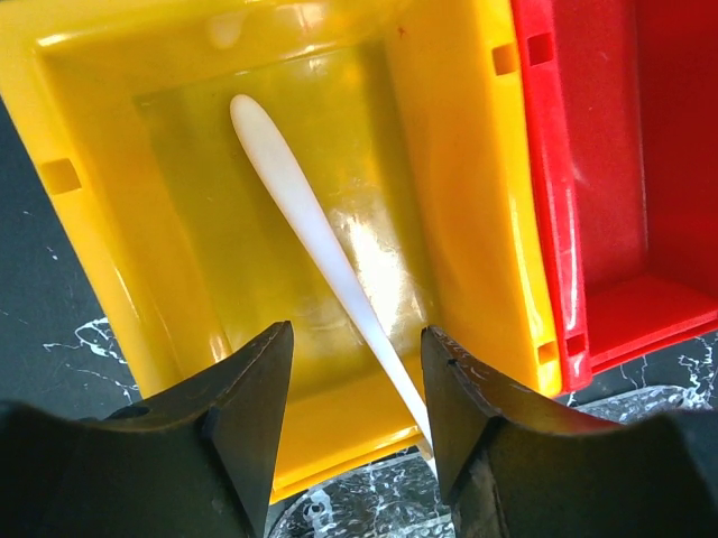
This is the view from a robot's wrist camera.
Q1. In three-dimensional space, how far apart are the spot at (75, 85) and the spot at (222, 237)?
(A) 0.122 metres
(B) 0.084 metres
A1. B

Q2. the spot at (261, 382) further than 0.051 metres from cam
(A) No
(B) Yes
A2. B

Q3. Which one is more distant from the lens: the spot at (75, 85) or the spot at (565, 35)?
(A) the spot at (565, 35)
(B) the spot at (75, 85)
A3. A

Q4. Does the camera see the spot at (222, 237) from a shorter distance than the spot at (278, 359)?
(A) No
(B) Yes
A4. A

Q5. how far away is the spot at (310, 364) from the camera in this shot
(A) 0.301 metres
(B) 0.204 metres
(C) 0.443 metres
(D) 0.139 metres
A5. B

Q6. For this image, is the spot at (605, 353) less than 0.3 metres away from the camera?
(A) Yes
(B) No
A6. A

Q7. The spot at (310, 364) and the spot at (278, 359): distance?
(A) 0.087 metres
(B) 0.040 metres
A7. A

